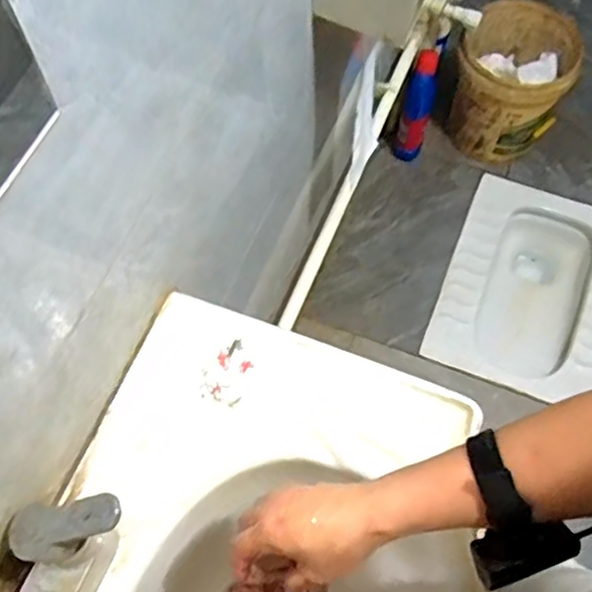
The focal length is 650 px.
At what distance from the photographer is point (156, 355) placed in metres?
0.635

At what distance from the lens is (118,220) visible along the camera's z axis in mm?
542

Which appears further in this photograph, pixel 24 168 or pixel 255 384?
pixel 255 384

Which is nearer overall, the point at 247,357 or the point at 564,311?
the point at 247,357

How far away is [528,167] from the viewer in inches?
63.33

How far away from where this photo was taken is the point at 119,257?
1.831ft

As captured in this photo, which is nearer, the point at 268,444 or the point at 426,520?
the point at 426,520

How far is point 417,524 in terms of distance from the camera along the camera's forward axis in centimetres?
41.5

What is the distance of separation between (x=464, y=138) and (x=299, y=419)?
1188 millimetres

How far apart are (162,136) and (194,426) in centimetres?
25.9

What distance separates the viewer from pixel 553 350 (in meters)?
1.434

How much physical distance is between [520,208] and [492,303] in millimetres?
267

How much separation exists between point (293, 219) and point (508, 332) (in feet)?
2.083

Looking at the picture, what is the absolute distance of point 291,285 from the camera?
3.675 ft

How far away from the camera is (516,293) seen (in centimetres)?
152.6

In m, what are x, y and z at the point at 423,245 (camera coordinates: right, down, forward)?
(0.285, -0.106, 1.469)

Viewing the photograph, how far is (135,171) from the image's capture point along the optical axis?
1.770ft

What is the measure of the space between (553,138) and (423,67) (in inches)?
14.03

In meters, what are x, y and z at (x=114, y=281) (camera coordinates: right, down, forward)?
(-0.152, -0.009, 0.557)

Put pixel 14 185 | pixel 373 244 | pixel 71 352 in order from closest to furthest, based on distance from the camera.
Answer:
pixel 14 185 < pixel 71 352 < pixel 373 244

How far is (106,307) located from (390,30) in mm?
490

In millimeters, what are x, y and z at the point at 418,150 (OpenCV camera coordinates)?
(286, -329, 1561)

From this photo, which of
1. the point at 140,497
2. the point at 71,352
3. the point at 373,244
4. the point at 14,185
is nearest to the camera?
the point at 14,185
